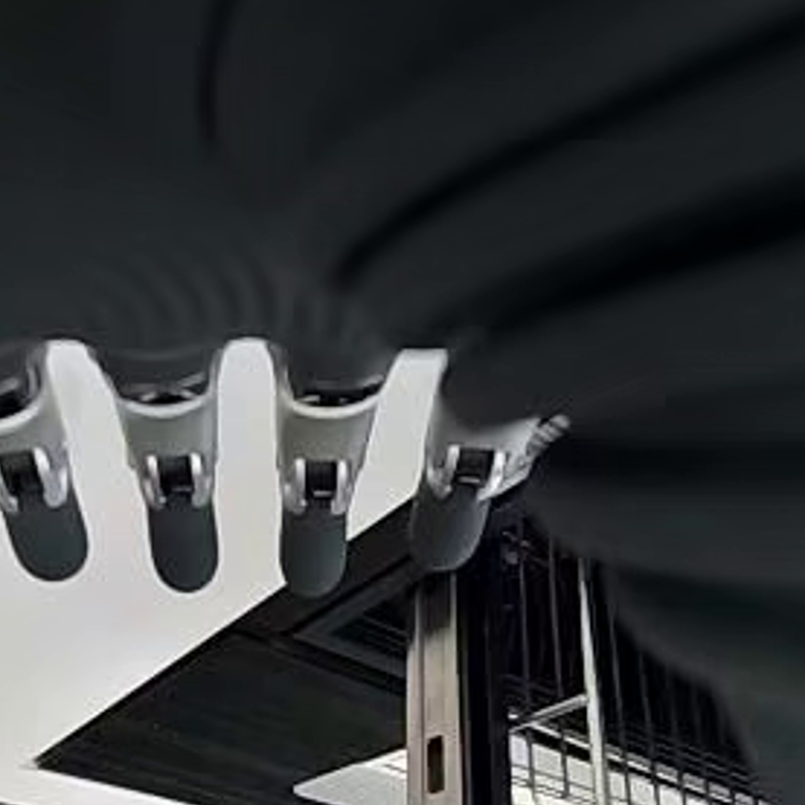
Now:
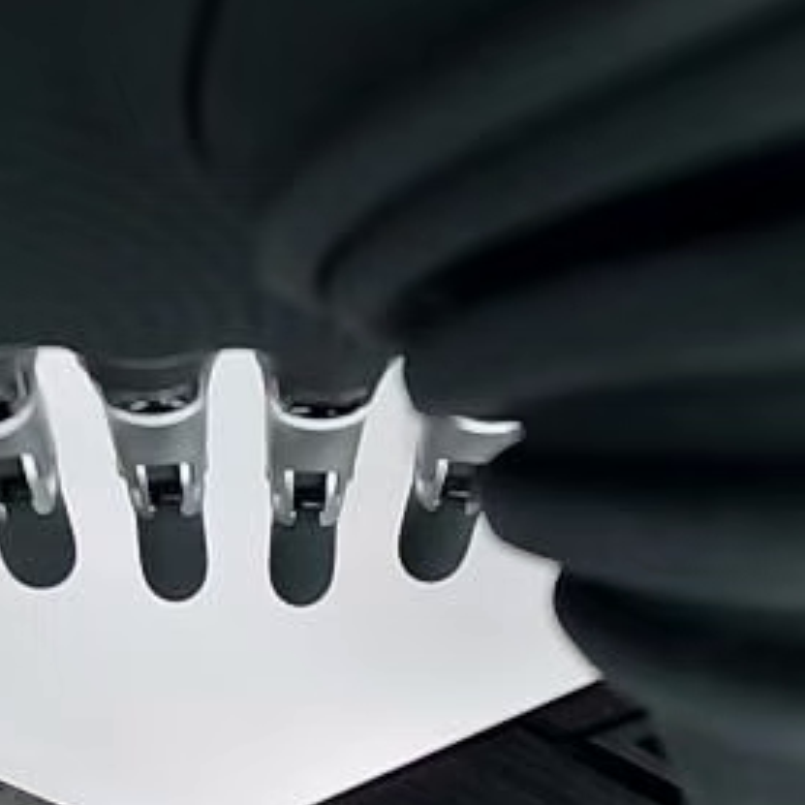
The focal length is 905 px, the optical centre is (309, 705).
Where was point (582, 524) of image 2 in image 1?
on the gripper
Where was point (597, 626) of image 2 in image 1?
on the gripper
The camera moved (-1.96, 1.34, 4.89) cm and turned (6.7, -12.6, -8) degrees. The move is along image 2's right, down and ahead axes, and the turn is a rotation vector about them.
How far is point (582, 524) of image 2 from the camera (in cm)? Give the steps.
Match in image 1: it moves with the camera, so can't triangulate
Depth by eye ≈ 7.3 cm
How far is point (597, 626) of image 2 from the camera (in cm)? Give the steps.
Match in image 1: it moves with the camera, so can't triangulate
Depth by eye ≈ 8.2 cm
